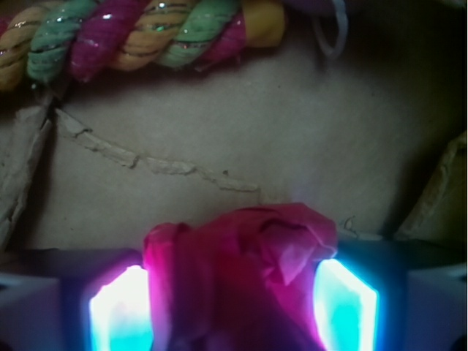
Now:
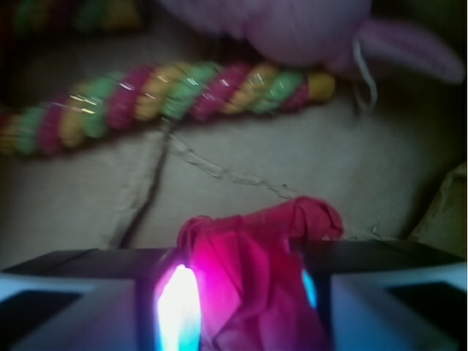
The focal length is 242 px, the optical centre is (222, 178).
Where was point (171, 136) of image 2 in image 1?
[59, 112]
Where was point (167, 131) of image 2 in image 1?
[49, 106]
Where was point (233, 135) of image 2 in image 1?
[148, 105]
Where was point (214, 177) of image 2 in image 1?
[126, 167]
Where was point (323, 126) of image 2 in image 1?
[275, 87]
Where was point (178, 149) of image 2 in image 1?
[70, 130]
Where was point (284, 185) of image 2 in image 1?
[225, 172]
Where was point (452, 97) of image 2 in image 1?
[445, 44]
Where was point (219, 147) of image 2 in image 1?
[129, 123]
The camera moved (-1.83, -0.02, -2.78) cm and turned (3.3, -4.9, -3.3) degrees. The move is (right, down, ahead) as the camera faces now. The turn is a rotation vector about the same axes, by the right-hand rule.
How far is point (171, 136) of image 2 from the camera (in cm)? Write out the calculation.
Same point in image 1: (59, 112)
Lens distortion: too large to triangulate
Depth by eye ≈ 9.6 cm
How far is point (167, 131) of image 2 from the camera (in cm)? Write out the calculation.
Same point in image 1: (49, 106)
Lens distortion: too large to triangulate
Depth by eye ≈ 9.4 cm
